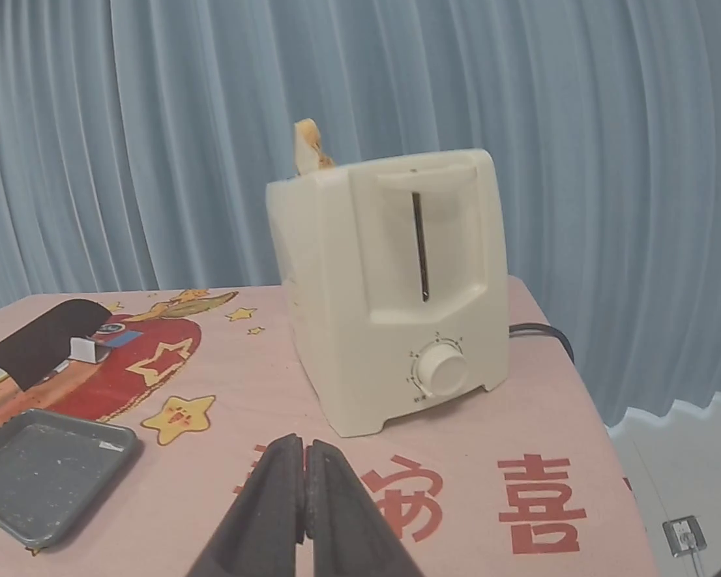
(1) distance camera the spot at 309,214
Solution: 0.171 m
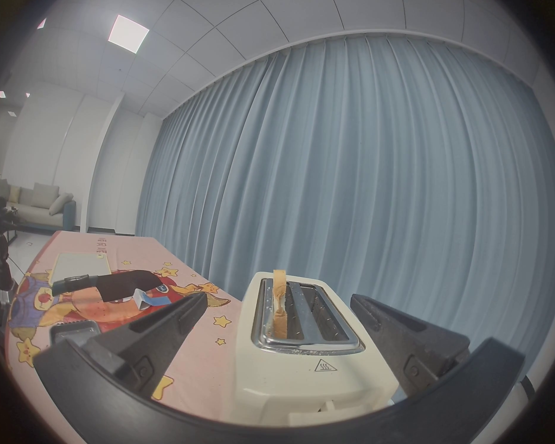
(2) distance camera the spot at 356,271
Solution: 0.600 m
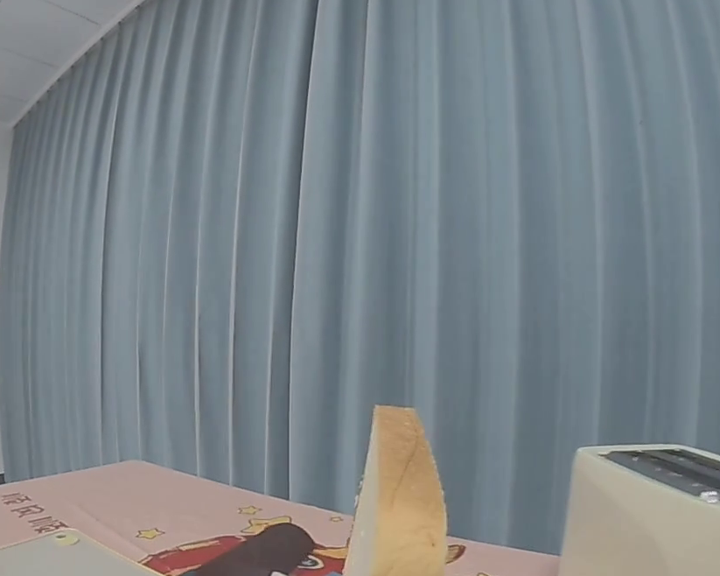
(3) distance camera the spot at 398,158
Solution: 1.157 m
